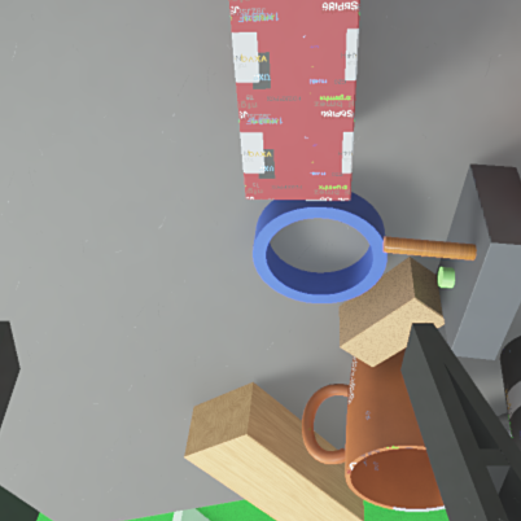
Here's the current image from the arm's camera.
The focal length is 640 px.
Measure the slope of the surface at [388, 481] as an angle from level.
89 degrees.

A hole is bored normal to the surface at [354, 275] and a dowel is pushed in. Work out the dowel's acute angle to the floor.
0 degrees.

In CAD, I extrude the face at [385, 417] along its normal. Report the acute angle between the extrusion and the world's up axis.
88 degrees.

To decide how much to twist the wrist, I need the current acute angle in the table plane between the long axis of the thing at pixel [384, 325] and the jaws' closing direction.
55 degrees.

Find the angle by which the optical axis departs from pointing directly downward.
44 degrees.

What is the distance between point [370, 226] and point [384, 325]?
8.2 cm.

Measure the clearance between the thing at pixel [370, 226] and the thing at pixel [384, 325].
1.4 cm.

